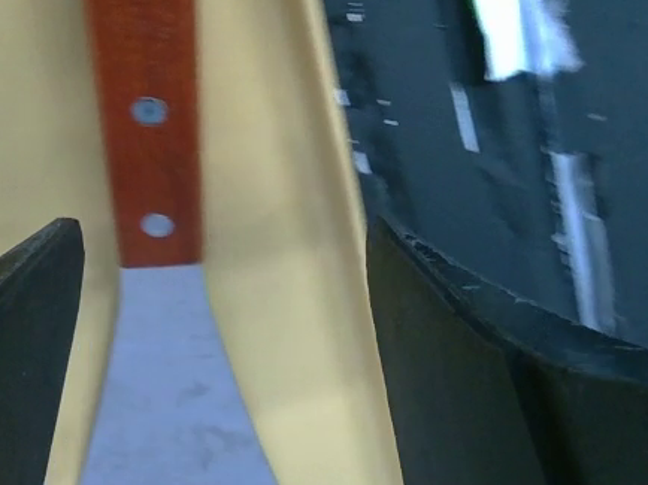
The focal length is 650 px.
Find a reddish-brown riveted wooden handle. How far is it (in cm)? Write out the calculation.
Position in the image: (142, 17)
Endpoints: (89, 30), (194, 28)
Apparent size = √((194 - 89)² + (30 - 28)²) = 105 px
Actual size ≈ 2.3 cm
Distance = focal length · actual size / apparent size = 650 · 2.3 / 105 = 14.2 cm
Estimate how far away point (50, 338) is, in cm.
11.9
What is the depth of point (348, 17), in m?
0.159
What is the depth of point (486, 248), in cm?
18.9
